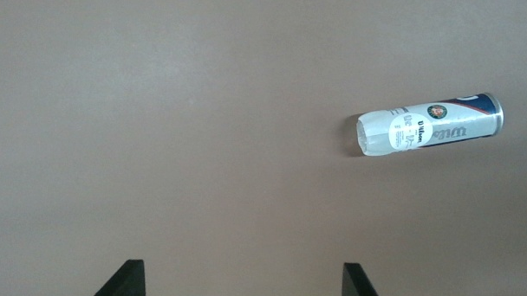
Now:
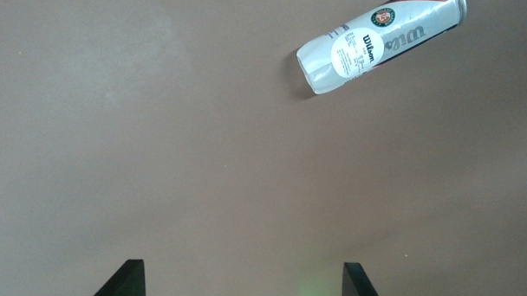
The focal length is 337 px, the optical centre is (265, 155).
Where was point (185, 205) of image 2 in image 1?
[215, 216]
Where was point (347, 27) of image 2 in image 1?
[406, 110]
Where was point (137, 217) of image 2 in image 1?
[169, 213]
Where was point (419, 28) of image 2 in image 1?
[462, 129]
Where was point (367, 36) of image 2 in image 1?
[422, 122]
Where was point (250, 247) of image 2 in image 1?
[258, 273]
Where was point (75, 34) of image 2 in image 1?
[185, 45]
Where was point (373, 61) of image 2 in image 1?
[420, 142]
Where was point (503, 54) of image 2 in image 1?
[518, 171]
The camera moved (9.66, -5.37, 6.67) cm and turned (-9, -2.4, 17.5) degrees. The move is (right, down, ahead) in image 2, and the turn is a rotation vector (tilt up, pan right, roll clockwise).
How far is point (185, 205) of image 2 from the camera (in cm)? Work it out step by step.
Same point in image 1: (215, 216)
Lens distortion: small
Corrected for the turn = (215, 216) rotated by (9, 2.4, -17.5) degrees = (242, 173)
Parallax in x = 242 − 185 = 57 px
Pixels from centre = 242 − 265 = -23 px
Depth = (focal length × move right − pixels from centre × move ahead) ÷ parallax = (337 × 9.66 − (-23) × 6.67) ÷ 57 = (3255.42 − (-153.41)) ÷ 57 = 3408.83 ÷ 57 = 59.8 cm
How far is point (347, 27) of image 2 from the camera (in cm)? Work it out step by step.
Same point in image 1: (406, 110)
Lens distortion: small
Corrected for the turn = (406, 110) rotated by (9, 2.4, -17.5) degrees = (400, 8)
Parallax in x = 400 − 347 = 53 px
Pixels from centre = 400 − 265 = 135 px
Depth = (focal length × move right − pixels from centre × move ahead) ÷ parallax = (337 × 9.66 − 135 × 6.67) ÷ 53 = (3255.42 − 900.45) ÷ 53 = 2354.97 ÷ 53 = 44.4 cm
